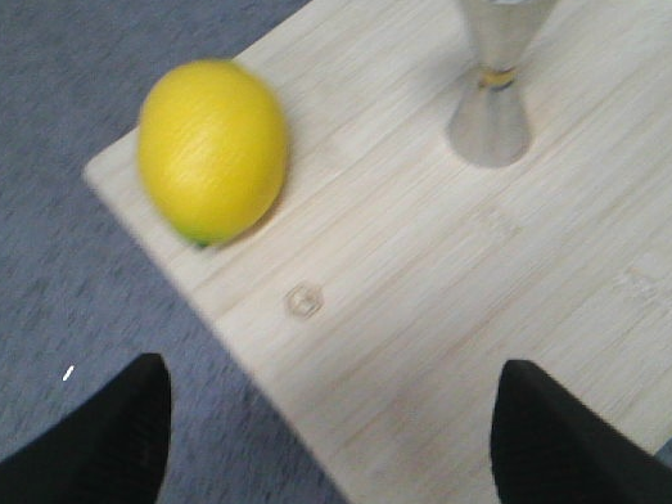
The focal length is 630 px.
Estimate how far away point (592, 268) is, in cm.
27.9
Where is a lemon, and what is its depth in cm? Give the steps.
Pixel: (211, 121)
Edge pixels: (212, 59), (212, 243)
Size in the image = 243 − 59 = 184 px
Physical size ≈ 7.9 cm
Distance from the camera = focal length × physical size ÷ size in the image = 630 × 7.9 ÷ 184 = 27.0 cm
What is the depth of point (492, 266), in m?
0.28
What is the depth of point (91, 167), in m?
0.33
